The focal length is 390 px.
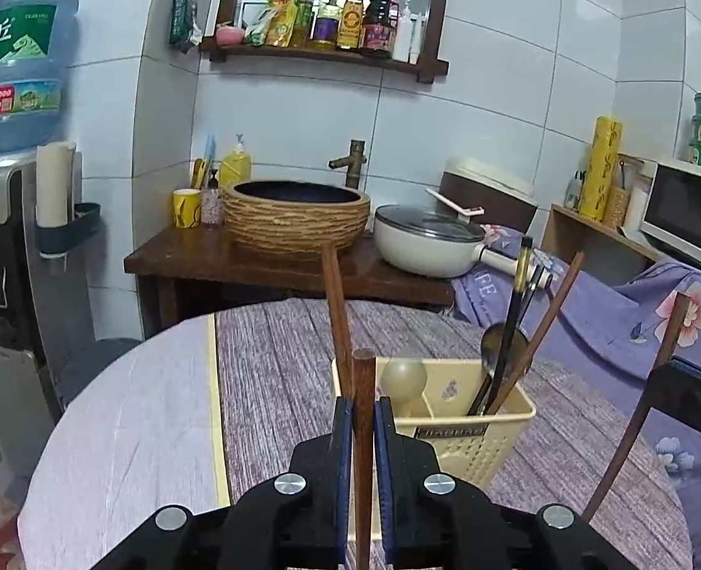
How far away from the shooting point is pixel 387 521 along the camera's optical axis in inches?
2.69

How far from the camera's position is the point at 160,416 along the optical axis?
38.6 centimetres

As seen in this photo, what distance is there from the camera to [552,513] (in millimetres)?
61

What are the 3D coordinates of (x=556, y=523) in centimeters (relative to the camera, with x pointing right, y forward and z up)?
(4.1, 5.8, -4.7)

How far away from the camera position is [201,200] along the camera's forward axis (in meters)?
1.08

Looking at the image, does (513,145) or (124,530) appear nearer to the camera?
(124,530)

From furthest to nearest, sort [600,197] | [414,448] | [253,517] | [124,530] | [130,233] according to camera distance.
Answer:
[600,197] > [130,233] > [124,530] > [414,448] > [253,517]

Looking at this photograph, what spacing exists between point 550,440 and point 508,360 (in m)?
0.25

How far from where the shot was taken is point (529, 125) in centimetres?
116.9

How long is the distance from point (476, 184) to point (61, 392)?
3.955ft

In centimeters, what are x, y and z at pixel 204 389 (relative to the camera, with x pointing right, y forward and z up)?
(-18.0, 44.1, -12.6)

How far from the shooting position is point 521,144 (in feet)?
3.93

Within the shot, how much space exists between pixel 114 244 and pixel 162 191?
0.22 m

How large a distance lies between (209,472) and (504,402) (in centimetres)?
28.2

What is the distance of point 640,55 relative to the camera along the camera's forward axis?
3.023 ft

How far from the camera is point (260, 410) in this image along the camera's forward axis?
0.43 meters

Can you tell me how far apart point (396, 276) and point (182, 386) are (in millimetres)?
579

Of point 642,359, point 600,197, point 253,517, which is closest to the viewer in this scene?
point 253,517

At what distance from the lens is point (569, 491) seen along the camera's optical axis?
0.34 meters

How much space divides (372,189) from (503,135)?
1.629 ft

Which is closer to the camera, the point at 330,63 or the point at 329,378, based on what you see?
the point at 329,378

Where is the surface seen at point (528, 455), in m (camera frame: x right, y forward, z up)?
(0.215, 0.398, -0.202)
